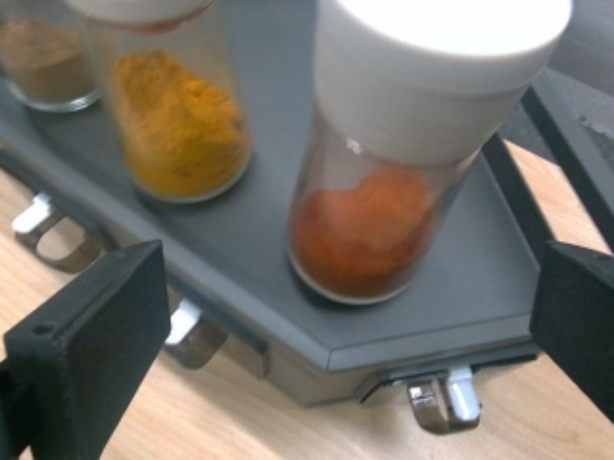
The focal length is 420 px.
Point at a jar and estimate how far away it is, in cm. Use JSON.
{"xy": [164, 71], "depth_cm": 14.3}
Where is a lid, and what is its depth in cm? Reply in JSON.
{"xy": [430, 64], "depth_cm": 8.8}
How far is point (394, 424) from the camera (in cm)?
27.6
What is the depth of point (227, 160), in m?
0.192
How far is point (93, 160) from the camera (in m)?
0.219
